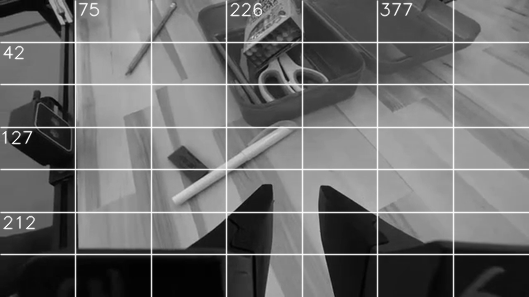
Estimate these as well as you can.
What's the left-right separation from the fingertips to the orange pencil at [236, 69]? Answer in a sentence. To be in line with the orange pencil at [236, 69], the fingertips should slide 51mm to the left.
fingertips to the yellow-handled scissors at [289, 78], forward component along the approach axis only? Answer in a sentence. Ignoring sideways offset, the yellow-handled scissors at [289, 78] are ahead of the fingertips along the approach axis by 220mm.
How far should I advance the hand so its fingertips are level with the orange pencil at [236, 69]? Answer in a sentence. The approach-axis offset between the TCP and the orange pencil at [236, 69] is 249mm.
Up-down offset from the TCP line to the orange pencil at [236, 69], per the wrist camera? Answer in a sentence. Aligning the fingers with the orange pencil at [236, 69], as seen in the wrist camera, takes a vertical move of 32mm up.
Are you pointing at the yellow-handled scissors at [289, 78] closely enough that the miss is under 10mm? no
